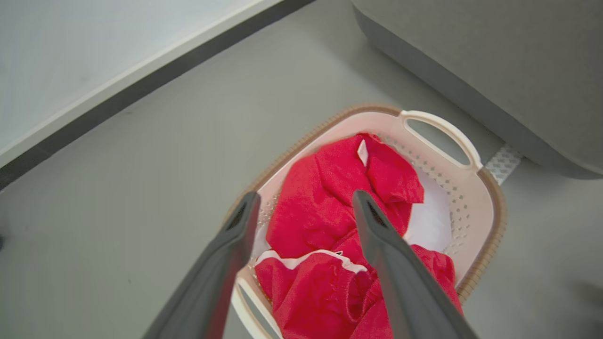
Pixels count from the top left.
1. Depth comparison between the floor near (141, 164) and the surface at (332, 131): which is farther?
The floor near (141, 164) is the more distant one.
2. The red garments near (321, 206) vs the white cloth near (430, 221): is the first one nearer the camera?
yes
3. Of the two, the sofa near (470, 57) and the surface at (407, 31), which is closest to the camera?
The sofa near (470, 57) sits closer.
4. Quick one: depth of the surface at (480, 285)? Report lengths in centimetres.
About 35.6 cm from the camera.
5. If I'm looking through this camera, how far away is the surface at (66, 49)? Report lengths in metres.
About 0.395 m.
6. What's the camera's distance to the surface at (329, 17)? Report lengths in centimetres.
About 61.8 cm from the camera.
